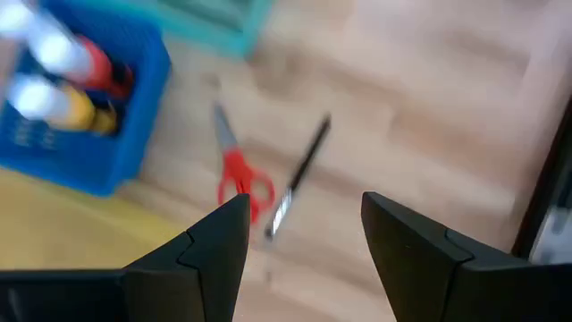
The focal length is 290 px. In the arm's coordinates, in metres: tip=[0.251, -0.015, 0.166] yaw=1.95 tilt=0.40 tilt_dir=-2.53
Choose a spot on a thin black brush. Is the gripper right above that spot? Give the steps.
Thin black brush: pixel (299, 174)
Going straight down, the gripper lands at: (312, 183)
Gap right in the image ≈ -0.013 m
Gap up in the image ≈ 0.010 m
Image right, in the arm's axes = (cos(yaw), sin(yaw)) = (cos(1.95), sin(1.95)) = (-0.370, 0.929)
Image up, in the arm's axes = (-sin(yaw), cos(yaw)) = (-0.929, -0.370)
Move = gap right × image right + gap up × image up = -0.013 × (-0.370, 0.929) + 0.010 × (-0.929, -0.370) = (-0.004, -0.016) m
New position = tip + move = (0.251, -0.015) + (-0.004, -0.016) = (0.247, -0.031) m
Length of the move = √((-0.004)² + (-0.016)²) = 0.016 m
Lined up (within 0.02 m)? 0.016 < 0.02, so yes
